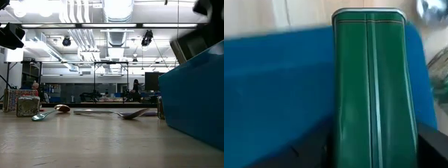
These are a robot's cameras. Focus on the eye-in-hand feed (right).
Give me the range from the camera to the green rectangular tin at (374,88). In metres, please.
I'd estimate 0.081 m.
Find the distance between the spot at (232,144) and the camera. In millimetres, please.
Estimated at 198 mm.
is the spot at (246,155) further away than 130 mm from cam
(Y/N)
Y.
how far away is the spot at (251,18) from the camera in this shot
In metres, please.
It's about 0.211 m away.
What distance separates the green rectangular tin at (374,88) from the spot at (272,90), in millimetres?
Close to 140 mm.
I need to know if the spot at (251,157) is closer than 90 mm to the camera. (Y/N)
N.
